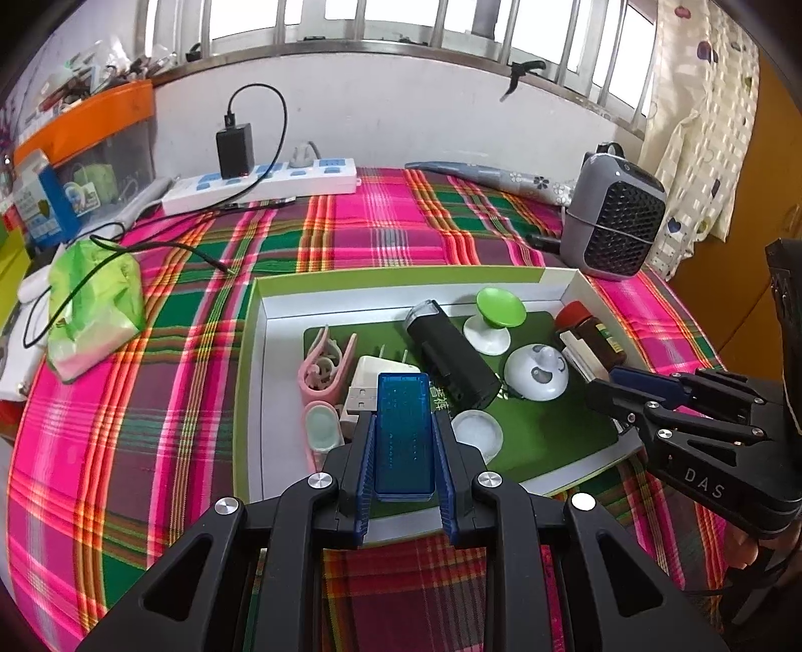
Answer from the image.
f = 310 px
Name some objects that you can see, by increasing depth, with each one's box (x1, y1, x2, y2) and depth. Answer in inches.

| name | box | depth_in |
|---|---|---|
| white green box | [233, 266, 649, 543] | 5.3 |
| white round cap | [452, 410, 503, 464] | 5.4 |
| white power adapter | [340, 356, 420, 441] | 5.6 |
| pink plastic clip | [297, 326, 357, 406] | 5.9 |
| white panda figurine | [504, 344, 569, 401] | 6.4 |
| brown glass bottle | [555, 301, 627, 371] | 7.5 |
| gray portable heater | [527, 152, 666, 280] | 8.7 |
| white power strip | [162, 158, 359, 215] | 12.3 |

